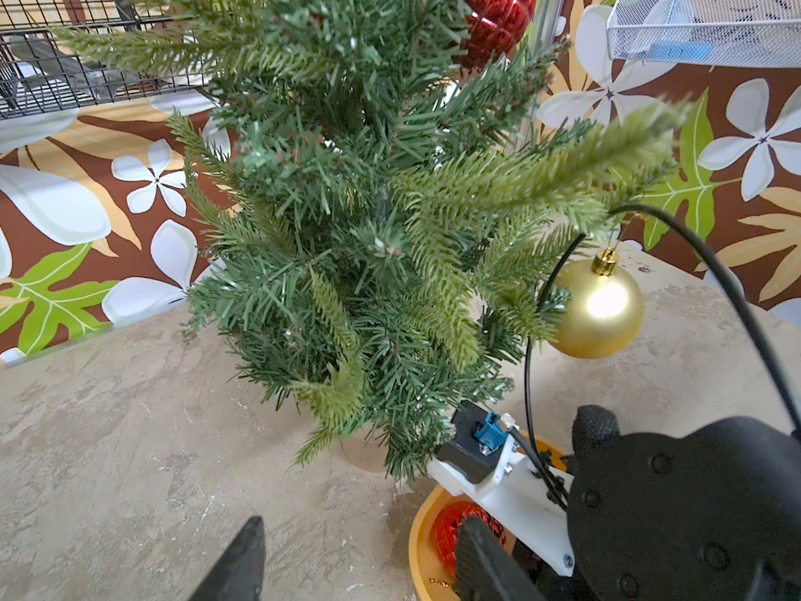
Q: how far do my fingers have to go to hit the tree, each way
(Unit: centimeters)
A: 1.3 centimetres right / 4.7 centimetres up / 12.5 centimetres forward
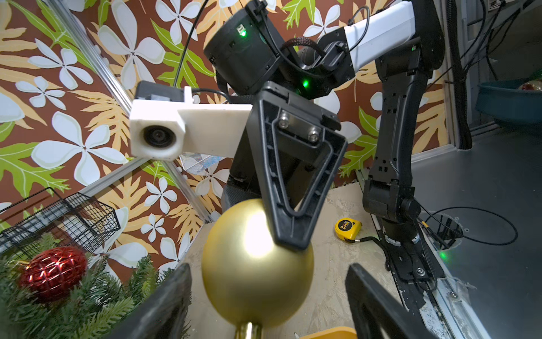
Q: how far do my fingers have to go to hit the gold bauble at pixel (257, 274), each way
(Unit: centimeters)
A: 0.5 centimetres left / 1.8 centimetres up / 1.2 centimetres back
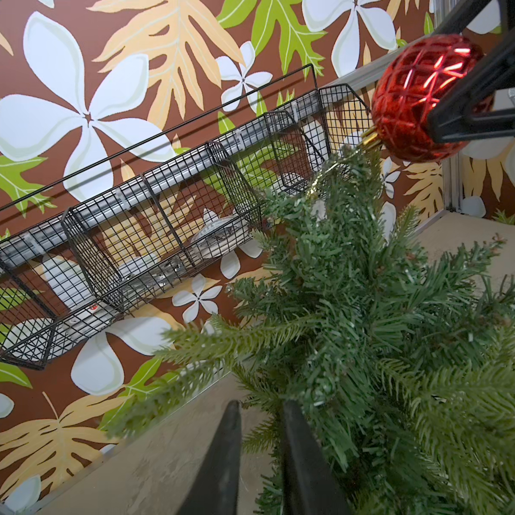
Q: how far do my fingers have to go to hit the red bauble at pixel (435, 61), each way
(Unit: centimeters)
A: 7.7 centimetres right / 10.2 centimetres up / 8.7 centimetres forward
